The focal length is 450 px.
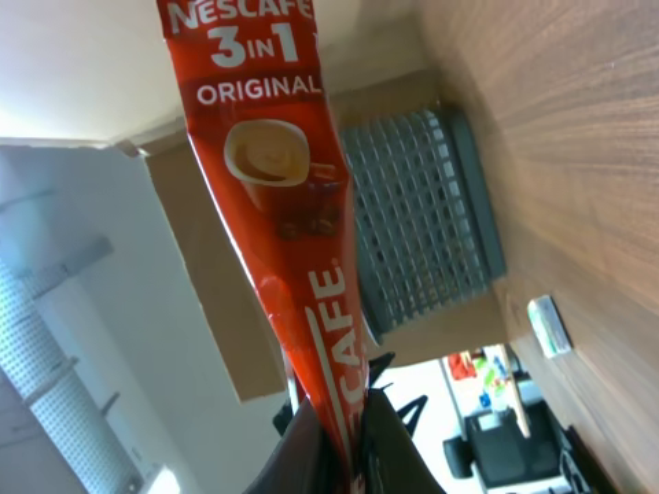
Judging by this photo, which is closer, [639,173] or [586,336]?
[639,173]

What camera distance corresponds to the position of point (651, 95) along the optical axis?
22.8 cm

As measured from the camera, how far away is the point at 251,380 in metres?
1.247

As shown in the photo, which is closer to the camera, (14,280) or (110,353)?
(14,280)

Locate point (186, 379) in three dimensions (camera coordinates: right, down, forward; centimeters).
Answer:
(-93.9, 87.1, 295.8)

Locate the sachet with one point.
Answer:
(278,179)

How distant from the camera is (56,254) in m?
2.624

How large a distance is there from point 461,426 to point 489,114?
2.658 metres

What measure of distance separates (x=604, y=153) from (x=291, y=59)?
0.294m

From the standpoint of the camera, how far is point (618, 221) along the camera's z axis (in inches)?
12.26

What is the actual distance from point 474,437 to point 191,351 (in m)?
1.832

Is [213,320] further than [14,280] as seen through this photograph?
No

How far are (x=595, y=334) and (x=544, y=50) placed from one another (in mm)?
284

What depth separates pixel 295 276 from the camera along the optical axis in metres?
0.080

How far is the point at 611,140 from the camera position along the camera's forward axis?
283 mm

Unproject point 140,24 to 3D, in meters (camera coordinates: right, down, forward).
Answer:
(-0.221, -0.262, 0.527)

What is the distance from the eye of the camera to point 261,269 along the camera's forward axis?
8.2cm

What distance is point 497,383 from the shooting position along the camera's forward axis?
93.22 inches
